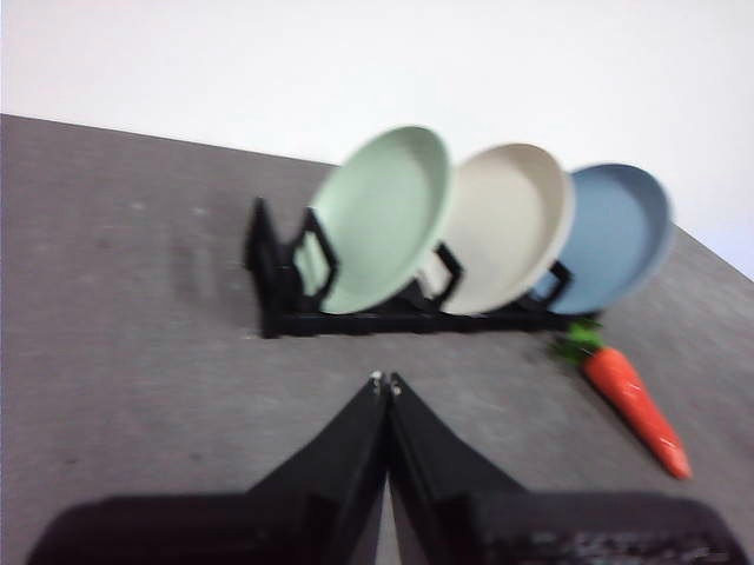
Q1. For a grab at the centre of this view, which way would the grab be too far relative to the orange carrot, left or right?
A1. left

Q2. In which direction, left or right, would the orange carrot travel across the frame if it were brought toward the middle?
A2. left

